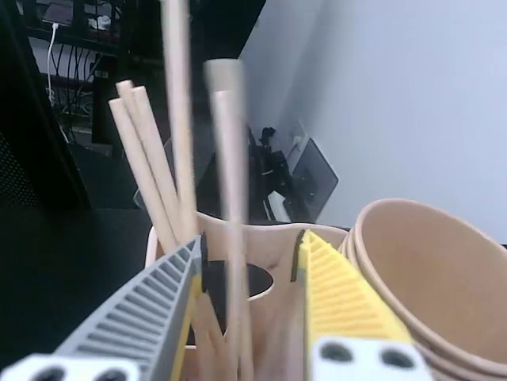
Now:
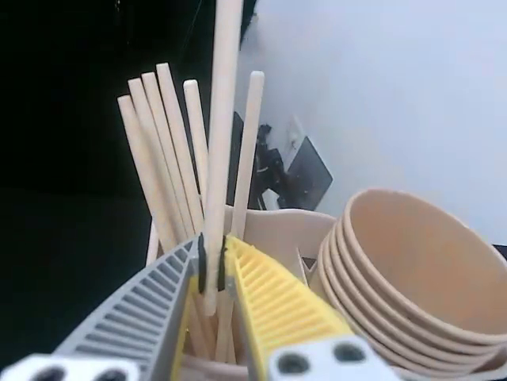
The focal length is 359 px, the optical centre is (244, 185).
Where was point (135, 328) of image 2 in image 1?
on the gripper
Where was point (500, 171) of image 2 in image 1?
out of view
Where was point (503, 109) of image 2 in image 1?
out of view
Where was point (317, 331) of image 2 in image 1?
on the gripper
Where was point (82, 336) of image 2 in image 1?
on the gripper
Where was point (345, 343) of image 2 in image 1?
on the gripper
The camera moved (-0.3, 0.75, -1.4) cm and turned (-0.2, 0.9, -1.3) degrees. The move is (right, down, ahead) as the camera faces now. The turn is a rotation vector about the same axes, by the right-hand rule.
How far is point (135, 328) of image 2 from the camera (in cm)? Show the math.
Match in image 1: it moves with the camera, so can't triangulate
Depth by eye ≈ 8.4 cm
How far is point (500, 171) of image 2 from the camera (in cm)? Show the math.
Match in image 1: out of view, so can't triangulate
Depth by eye ≈ 59.8 cm
